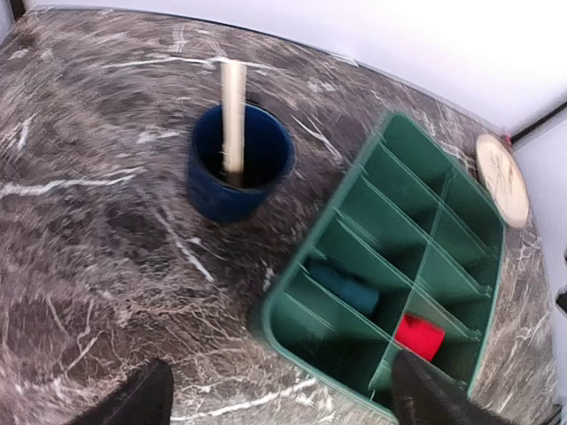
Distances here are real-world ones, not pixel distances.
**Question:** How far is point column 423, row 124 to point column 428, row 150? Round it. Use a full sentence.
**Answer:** A string stretched from point column 423, row 124 to point column 428, row 150 would measure 7 in.

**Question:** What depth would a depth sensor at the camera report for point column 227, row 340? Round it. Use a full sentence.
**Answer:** The picture puts point column 227, row 340 at a depth of 10 in.

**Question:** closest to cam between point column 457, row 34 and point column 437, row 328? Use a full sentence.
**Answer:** Between point column 457, row 34 and point column 437, row 328, the lens is nearest to point column 437, row 328.

